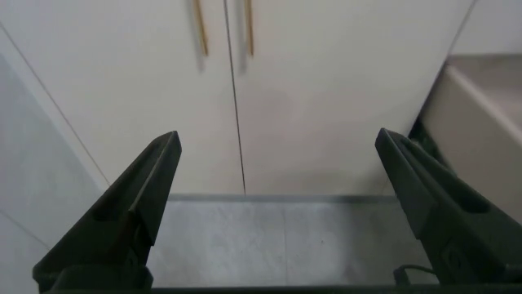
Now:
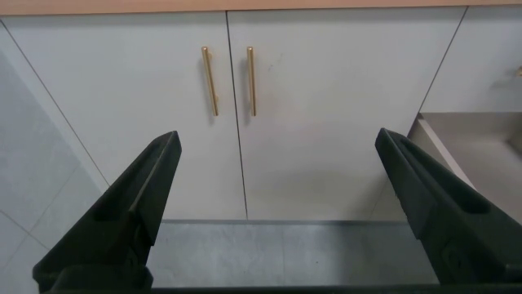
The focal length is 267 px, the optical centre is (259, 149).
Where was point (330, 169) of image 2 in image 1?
[339, 130]
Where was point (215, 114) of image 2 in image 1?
[205, 54]
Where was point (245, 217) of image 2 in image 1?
[243, 192]
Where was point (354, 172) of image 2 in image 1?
[366, 134]
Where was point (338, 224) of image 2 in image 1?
[346, 202]
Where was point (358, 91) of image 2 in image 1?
[375, 25]
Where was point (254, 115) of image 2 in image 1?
[251, 58]
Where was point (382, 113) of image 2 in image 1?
[401, 56]
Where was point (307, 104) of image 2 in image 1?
[314, 42]
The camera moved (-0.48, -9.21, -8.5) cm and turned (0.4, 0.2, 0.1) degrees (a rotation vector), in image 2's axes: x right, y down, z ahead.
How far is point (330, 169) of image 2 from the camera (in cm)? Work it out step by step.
Match in image 1: (339, 130)
Lens distortion: small
Without the rotation = (339, 130) rotated by (-0.4, -0.2, -0.1) degrees = (338, 132)
Parallax in y = 132 − 169 = -37 px
Pixels from centre = 132 − 149 = -17 px
Depth = (focal length × move down − pixels from centre × move ahead) / parallax = (267 × (-9.21) − (-17) × (-8.5)) / (-37) = (-2459.07 − 144.5) / (-37) = -2603.57 / (-37) = 70.4 cm
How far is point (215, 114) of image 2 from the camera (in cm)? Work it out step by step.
Match in image 1: (205, 54)
Lens distortion: small
Without the rotation = (205, 54) rotated by (-0.4, -0.2, -0.1) degrees = (204, 56)
Parallax in y = 56 − 114 = -58 px
Pixels from centre = 56 − 149 = -93 px
Depth = (focal length × move down − pixels from centre × move ahead) / parallax = (267 × (-9.21) − (-93) × (-8.5)) / (-58) = (-2459.07 − 790.5) / (-58) = -3249.57 / (-58) = 56.0 cm
